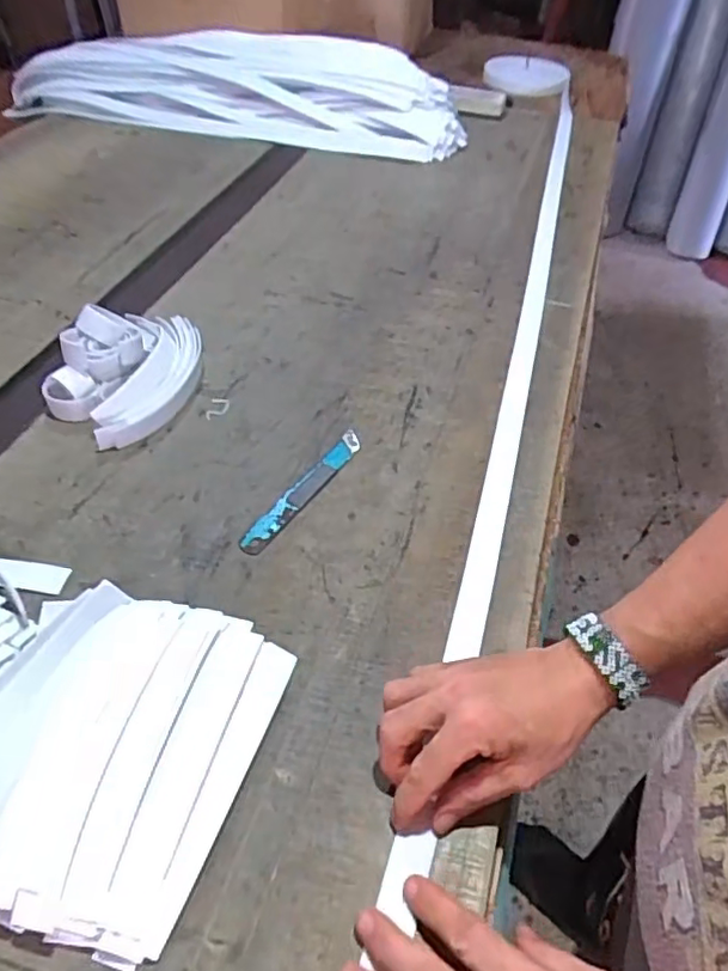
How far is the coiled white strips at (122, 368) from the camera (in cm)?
68.7
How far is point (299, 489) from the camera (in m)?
0.62
